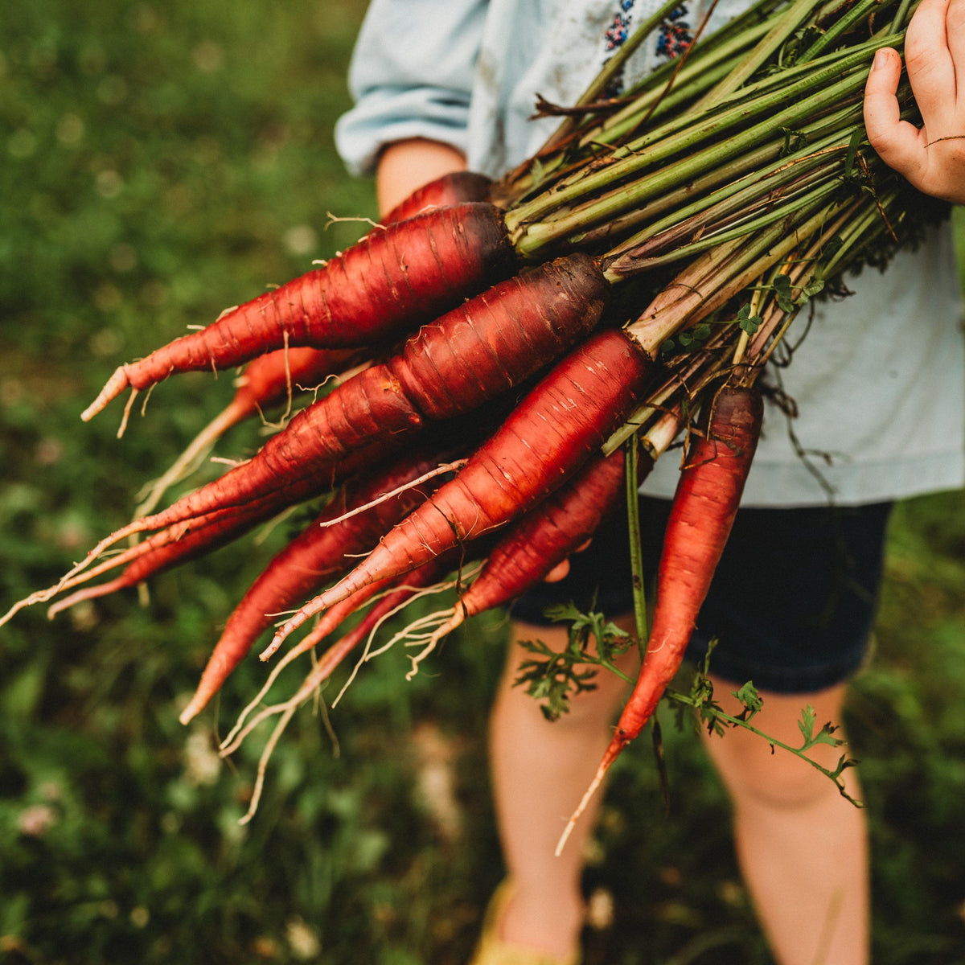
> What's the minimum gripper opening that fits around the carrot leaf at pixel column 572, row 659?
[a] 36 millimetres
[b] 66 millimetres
[a]
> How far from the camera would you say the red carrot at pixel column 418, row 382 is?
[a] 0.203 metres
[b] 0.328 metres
[b]
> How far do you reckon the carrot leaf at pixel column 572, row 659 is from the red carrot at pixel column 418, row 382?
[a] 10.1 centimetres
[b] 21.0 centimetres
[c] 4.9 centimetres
[a]
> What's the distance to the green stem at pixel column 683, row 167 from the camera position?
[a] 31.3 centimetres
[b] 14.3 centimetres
[a]
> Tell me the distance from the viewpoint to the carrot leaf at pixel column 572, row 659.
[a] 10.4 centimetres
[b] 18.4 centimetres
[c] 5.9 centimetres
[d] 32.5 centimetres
[d]
